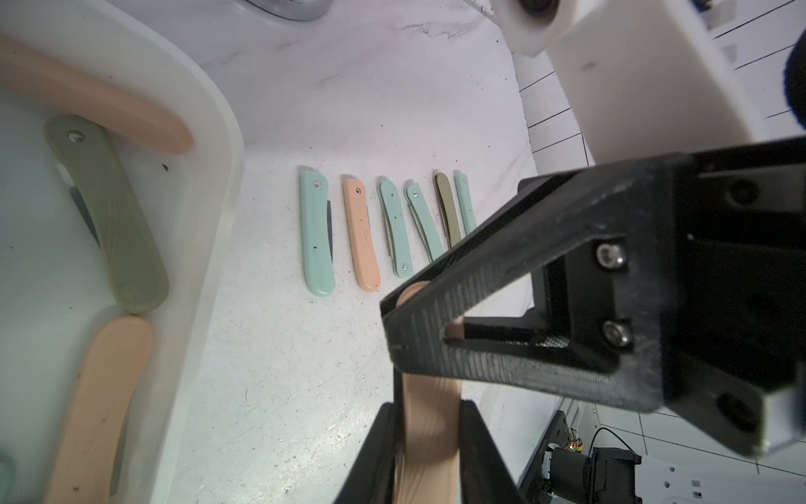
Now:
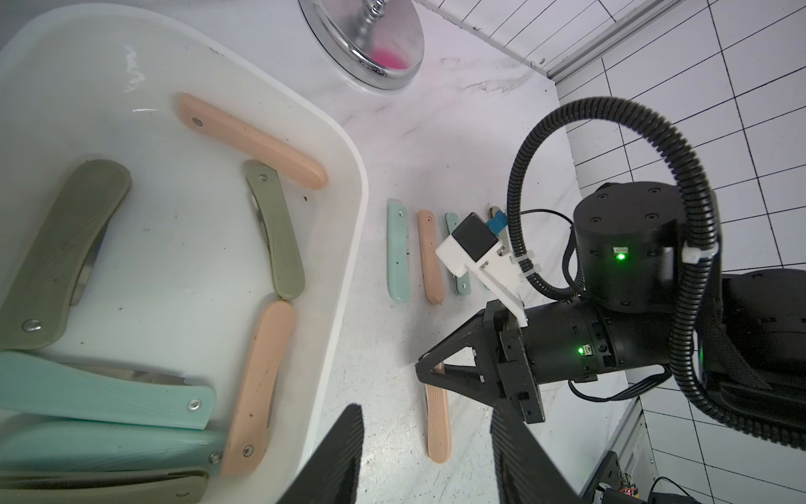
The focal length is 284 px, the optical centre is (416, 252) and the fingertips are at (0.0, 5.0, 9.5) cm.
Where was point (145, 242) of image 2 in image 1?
out of view
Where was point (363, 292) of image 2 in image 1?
[269, 288]
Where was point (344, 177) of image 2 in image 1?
[211, 132]
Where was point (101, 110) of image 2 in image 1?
out of view
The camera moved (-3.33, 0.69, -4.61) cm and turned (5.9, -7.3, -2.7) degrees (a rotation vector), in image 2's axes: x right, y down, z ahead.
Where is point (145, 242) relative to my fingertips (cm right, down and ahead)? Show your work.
Match in image 1: out of view, so can't triangulate
Depth by eye: about 17.1 cm
Right of the camera = (x - centre x) * depth / focal length = (145 - 416) * 17.1 / 284 = -16.3 cm
Down from the camera = (y - centre y) * depth / focal length = (242 - 252) * 17.1 / 284 = -0.6 cm
Offset = (right, down, depth) - fingertips = (-16.3, -0.6, 17.1) - (0.0, 5.0, 9.5) = (-16.3, -5.6, 7.6) cm
Is that point where the fingertips would close? no
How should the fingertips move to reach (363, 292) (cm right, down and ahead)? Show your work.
Match in image 1: (269, 288)
Lens distortion: small
Corrected for the turn = (269, 288) rotated by (-5.9, 7.3, 2.7) degrees = (308, 309)
Parallax in x = 308 - 363 = -55 px
Pixels from centre = 308 - 416 = -108 px
Depth = (focal length * move right - pixels from centre * move ahead) / parallax = (284 * (-3.33) - (-108) * (-4.61)) / (-55) = (-945.72 - 497.88) / (-55) = -1443.6 / (-55) = 26.2 cm
Right of the camera: about -4.9 cm
Down from the camera: about 3.5 cm
Offset = (right, down, depth) - fingertips = (-4.9, 3.5, 26.2) - (0.0, 5.0, 9.5) = (-4.9, -1.5, 16.7) cm
Is that point where the fingertips would close? no
